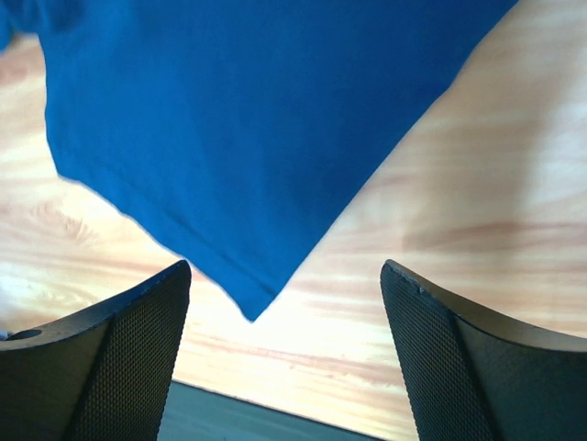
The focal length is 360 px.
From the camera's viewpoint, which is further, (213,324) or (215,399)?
(215,399)

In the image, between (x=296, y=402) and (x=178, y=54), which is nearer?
(x=178, y=54)

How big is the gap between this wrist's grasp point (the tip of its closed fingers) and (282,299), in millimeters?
64

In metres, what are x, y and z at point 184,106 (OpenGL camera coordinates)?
(-0.049, 0.053, -0.166)

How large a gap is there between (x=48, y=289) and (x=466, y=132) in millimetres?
373

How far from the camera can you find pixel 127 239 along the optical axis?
0.791 ft

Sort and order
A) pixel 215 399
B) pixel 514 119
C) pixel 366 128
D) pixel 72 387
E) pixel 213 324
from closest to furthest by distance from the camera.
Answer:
pixel 72 387
pixel 514 119
pixel 366 128
pixel 213 324
pixel 215 399

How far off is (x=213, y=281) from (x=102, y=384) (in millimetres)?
147

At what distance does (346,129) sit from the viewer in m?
0.141

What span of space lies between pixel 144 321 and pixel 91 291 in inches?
9.51

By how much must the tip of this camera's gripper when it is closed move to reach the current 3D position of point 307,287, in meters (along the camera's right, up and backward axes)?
(0.011, -0.017, -0.046)

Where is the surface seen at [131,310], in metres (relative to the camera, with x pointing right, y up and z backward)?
(-0.041, -0.024, -0.092)

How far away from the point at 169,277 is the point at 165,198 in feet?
0.309

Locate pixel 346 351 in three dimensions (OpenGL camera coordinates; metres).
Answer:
(0.033, -0.078, -0.208)

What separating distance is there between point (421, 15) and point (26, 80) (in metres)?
0.217

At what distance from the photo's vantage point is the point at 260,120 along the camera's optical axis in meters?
0.155

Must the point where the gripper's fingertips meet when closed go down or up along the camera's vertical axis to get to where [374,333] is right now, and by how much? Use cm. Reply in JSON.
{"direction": "down", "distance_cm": 4.1}

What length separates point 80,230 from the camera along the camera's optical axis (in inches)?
10.24

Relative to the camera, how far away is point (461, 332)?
0.264 ft

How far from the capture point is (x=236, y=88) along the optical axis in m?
0.152

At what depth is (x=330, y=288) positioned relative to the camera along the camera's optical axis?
0.616 ft

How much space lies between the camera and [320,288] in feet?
0.627

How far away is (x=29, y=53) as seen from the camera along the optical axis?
0.631 feet

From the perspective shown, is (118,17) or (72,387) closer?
(72,387)

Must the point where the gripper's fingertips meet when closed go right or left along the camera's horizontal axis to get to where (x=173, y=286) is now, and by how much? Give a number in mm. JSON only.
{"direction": "left", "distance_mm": 39}

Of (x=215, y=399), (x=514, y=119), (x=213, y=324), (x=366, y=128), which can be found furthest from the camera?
(x=215, y=399)
